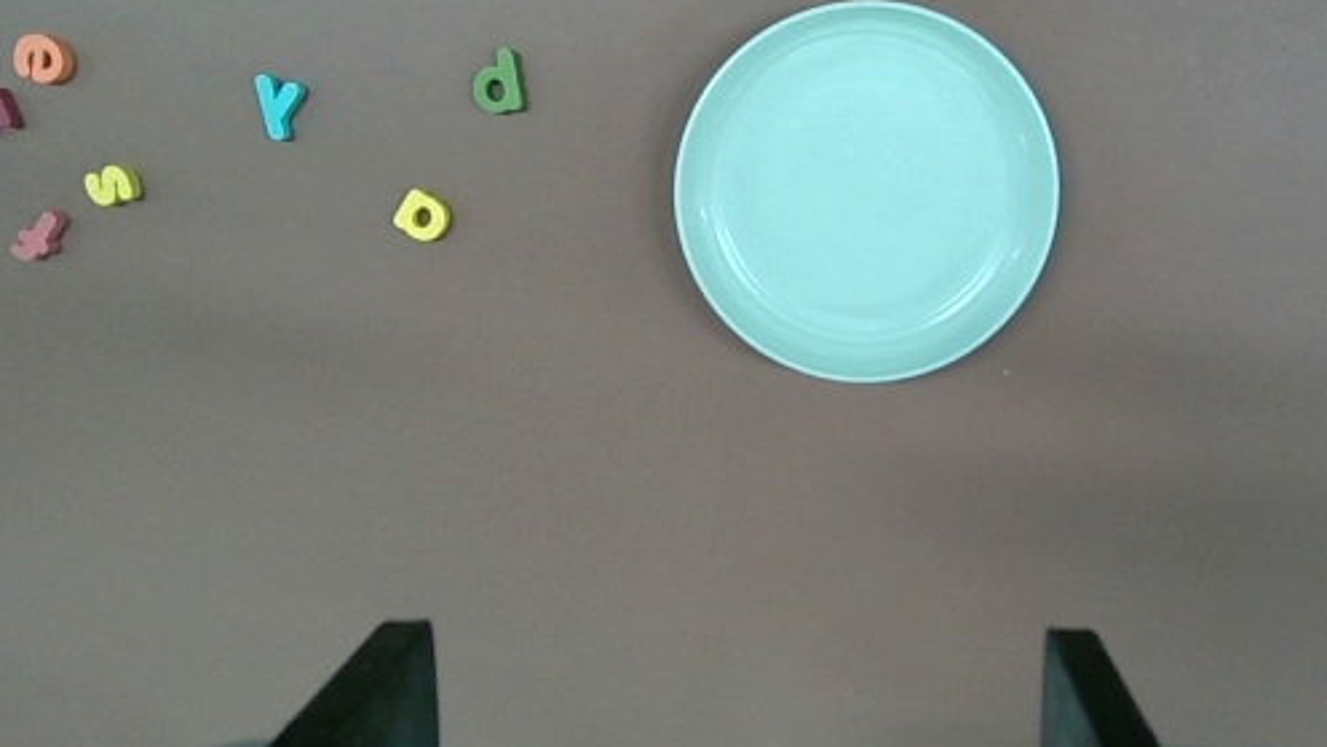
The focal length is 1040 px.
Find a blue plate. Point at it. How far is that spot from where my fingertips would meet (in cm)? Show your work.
Where the fingertips would meet: pixel (749, 651), depth ≈ 16.4 cm
Blue plate: pixel (868, 183), depth ≈ 55.6 cm
Forward = object depth − fingertip depth = 55.6 − 16.4 = 39.2 cm
Right of the fingertips ≈ 3.8 cm
Down from the fingertips ≈ -10.9 cm
Total distance = √(forward² + right² + down²) = √(39.2² + 3.8² + (-10.9)²) = 40.9 cm
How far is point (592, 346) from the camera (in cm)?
58.2
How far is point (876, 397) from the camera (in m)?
0.58
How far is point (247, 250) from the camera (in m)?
0.57
